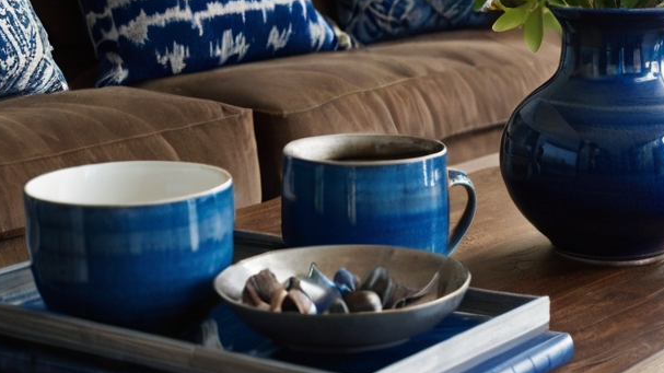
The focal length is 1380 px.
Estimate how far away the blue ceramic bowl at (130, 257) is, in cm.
108.6
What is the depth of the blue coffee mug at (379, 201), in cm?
126.2
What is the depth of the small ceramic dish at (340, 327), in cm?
108.1
